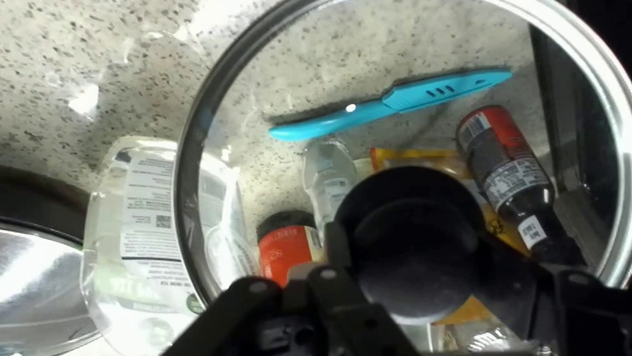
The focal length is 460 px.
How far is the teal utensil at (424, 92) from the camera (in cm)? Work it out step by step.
Real span ≈ 19.7 cm
Opposite edges: (271, 135), (508, 70)
Span in the image = sqrt((508 - 271)^2 + (135 - 70)^2) = 246 px
Distance = focal length * real span / span in the image = 460 * 19.7 / 246 = 36.8 cm
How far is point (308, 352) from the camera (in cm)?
12.1
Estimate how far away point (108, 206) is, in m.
0.314
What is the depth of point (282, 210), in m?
0.479
